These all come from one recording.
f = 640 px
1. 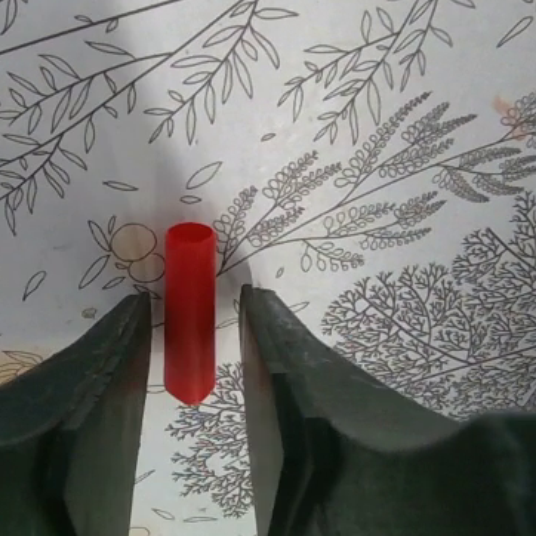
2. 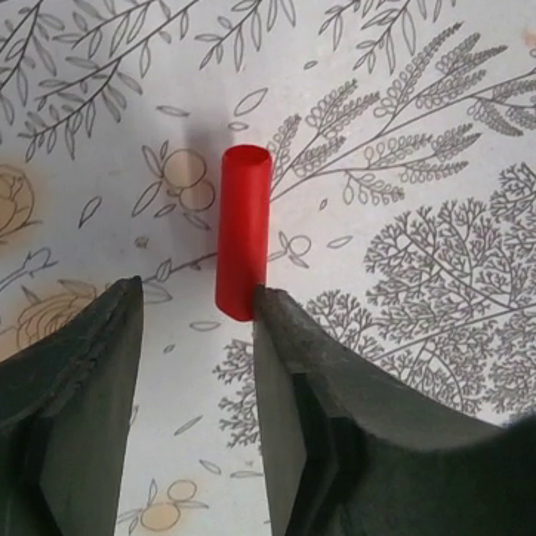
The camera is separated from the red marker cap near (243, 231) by 5.7 inches.
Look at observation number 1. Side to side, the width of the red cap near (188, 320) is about 0.4 inches.
